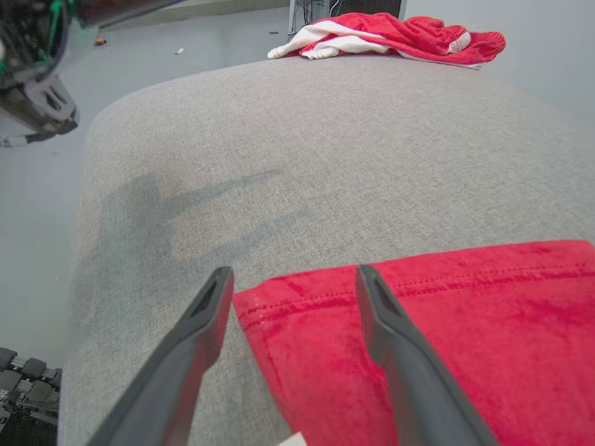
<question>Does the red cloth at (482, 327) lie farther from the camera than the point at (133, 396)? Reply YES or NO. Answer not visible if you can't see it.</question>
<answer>YES.</answer>
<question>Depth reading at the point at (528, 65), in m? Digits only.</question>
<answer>0.596</answer>
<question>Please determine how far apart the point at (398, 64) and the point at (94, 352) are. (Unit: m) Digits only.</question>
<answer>0.426</answer>
